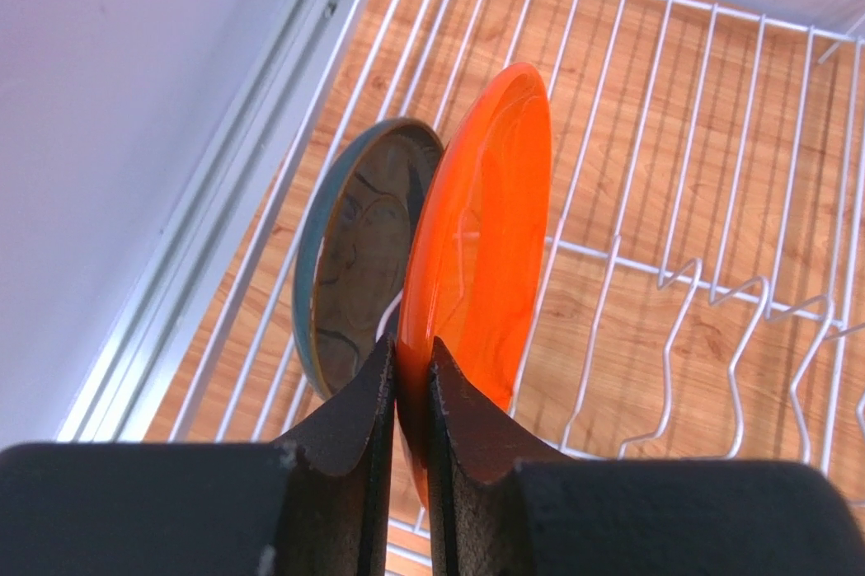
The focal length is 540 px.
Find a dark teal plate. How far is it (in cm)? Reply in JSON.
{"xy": [357, 279], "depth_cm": 23.7}
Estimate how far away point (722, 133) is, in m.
0.351
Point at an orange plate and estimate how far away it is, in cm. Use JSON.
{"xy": [481, 230], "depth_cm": 18.3}
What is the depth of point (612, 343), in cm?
31.6
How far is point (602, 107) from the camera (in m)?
0.357
